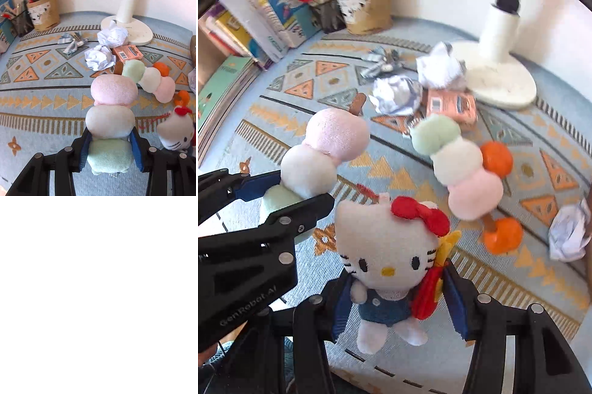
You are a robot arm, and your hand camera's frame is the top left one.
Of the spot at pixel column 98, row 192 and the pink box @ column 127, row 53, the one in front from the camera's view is the spot at pixel column 98, row 192.
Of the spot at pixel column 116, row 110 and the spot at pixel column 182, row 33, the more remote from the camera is the spot at pixel column 182, row 33.
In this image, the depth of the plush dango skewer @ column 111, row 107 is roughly 9.8 cm.
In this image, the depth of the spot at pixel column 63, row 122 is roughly 17.1 cm.
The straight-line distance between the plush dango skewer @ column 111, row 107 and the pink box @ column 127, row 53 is 15.1 cm.
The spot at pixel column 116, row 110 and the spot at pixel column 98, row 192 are 15.6 cm apart.
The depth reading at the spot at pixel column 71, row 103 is 18.3 cm.
